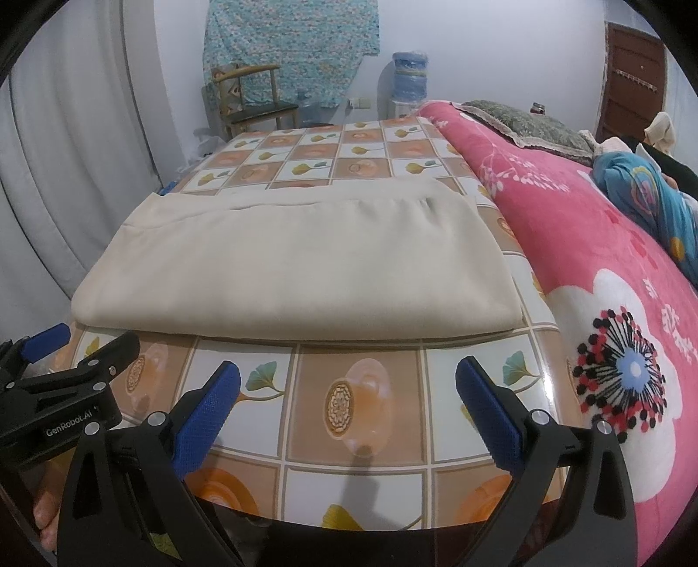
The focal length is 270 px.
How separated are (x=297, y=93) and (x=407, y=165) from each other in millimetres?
1774

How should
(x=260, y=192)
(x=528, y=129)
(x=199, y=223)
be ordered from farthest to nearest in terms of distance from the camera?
(x=528, y=129) > (x=260, y=192) > (x=199, y=223)

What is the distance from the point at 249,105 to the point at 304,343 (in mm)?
2141

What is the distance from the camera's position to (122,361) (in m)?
0.11

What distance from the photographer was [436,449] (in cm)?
14.6

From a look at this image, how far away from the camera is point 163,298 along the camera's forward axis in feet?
0.69

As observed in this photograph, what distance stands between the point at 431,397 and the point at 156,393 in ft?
0.74

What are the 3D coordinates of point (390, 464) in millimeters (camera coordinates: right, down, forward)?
(28, 111, 143)

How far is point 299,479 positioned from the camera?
139mm

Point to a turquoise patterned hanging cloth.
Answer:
[287, 48]

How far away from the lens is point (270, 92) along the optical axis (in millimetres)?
1561

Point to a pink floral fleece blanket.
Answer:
(611,279)

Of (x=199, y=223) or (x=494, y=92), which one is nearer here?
(x=199, y=223)

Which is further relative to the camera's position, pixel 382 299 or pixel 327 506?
pixel 382 299

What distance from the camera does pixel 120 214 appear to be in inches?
44.50

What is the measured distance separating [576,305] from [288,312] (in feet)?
0.87

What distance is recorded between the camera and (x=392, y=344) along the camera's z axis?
20.2cm

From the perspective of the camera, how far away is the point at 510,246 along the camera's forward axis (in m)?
0.26

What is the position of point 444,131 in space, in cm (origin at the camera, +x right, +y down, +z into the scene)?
(24.0, -38.4, 54.8)
